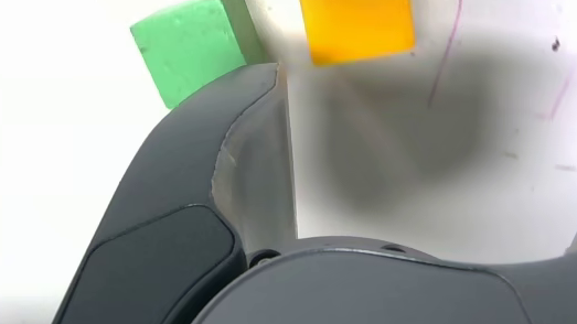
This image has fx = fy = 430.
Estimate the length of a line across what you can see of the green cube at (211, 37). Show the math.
Real size ≈ 5.1 cm
Edges: (148, 68), (251, 19)
Size in the image = √((251 − 148)² + (68 − 19)²) = 114 px
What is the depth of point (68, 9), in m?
0.210
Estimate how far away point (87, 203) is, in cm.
26.0
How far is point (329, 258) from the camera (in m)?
0.061
